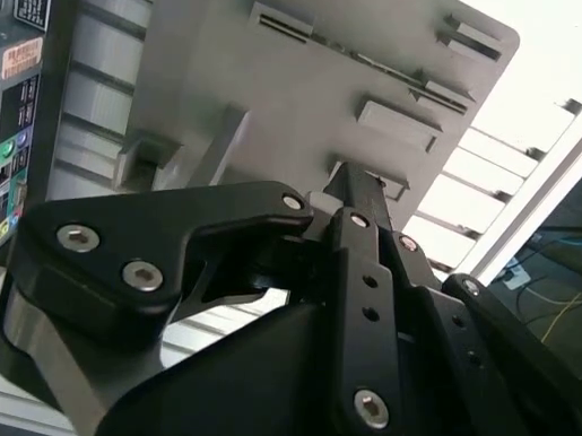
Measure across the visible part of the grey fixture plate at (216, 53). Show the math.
Actual span ≈ 21.8 cm
Opposite edges: (147, 32), (475, 110)
Span in pixels = √((475 − 147)² + (110 − 32)²) = 337 px
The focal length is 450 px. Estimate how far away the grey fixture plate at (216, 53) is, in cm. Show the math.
Depth = focal length × actual span ÷ span in pixels = 450 × 21.8 ÷ 337 = 29.1 cm
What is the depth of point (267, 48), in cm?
28.0
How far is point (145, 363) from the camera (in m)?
0.073
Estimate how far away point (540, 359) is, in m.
0.103
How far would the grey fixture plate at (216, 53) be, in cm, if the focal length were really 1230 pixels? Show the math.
Depth = focal length × actual span ÷ span in pixels = 1230 × 21.8 ÷ 337 = 79.6 cm
